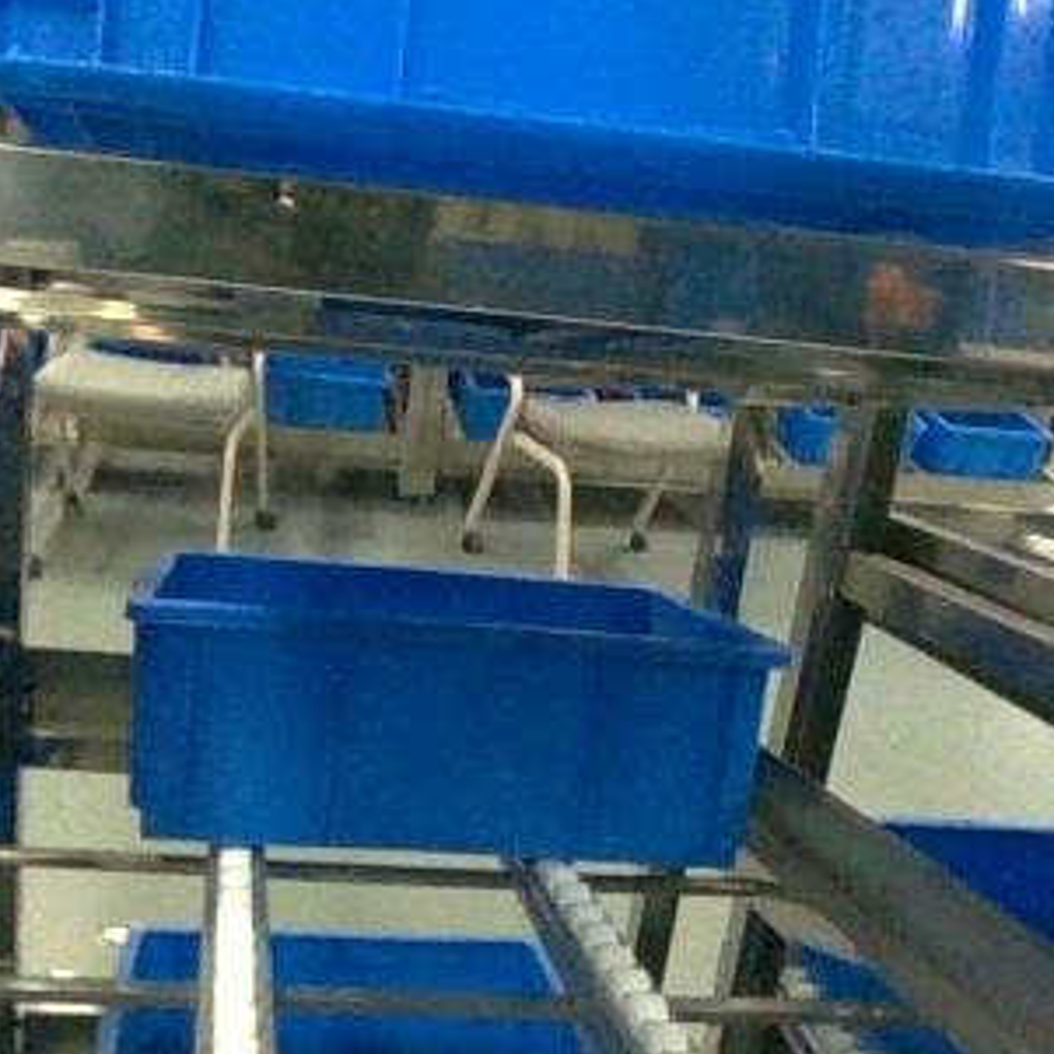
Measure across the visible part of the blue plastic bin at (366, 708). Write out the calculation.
Actual size ≈ 45.1 cm
Edge pixels: (135, 692), (753, 736)
Size in pixels = sqrt((753 - 135)^2 + (736 - 692)^2) = 620 px
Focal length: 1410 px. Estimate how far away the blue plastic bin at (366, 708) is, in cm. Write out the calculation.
Distance = focal length * actual size / size in pixels = 1410 * 45.1 / 620 = 102.6 cm
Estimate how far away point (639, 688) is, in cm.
102.1
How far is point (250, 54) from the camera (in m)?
0.44
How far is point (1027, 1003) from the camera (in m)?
0.79
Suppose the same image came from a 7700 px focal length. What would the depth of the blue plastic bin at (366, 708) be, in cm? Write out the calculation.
Distance = focal length * actual size / size in pixels = 7700 * 45.1 / 620 = 560.1 cm
